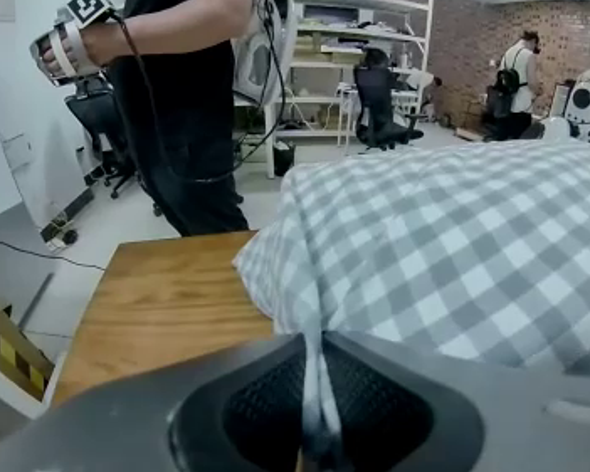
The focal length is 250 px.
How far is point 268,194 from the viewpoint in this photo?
7.001 feet

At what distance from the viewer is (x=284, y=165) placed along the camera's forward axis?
2.390 metres

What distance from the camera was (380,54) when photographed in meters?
1.712

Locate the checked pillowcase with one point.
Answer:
(515,242)

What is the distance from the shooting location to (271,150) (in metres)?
2.231

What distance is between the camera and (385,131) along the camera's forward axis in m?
2.062

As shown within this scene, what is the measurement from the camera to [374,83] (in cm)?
188.1

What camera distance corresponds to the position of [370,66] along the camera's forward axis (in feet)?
5.937
